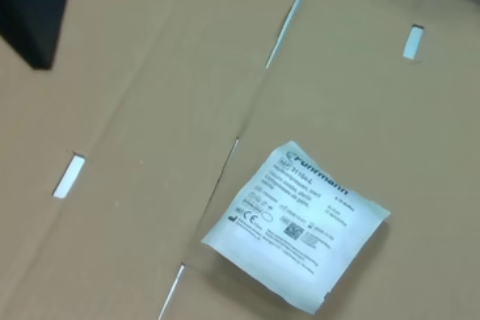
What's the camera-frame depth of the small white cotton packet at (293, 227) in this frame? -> About 42.4 centimeters.
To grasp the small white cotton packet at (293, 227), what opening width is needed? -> About 6.9 centimeters.
